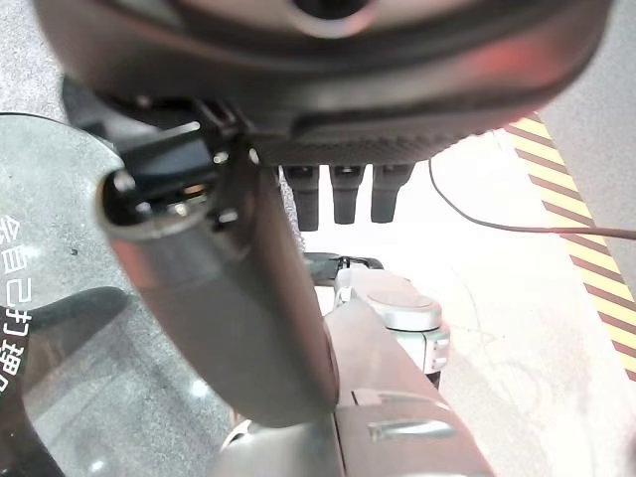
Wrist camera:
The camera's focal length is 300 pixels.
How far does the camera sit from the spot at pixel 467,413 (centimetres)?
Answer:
55.7cm
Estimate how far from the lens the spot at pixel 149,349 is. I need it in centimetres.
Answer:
64.9cm
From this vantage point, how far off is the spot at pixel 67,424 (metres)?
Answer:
0.658m
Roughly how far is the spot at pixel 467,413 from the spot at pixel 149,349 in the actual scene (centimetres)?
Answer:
65.5cm
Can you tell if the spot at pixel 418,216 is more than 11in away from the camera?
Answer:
yep
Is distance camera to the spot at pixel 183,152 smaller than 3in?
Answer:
yep
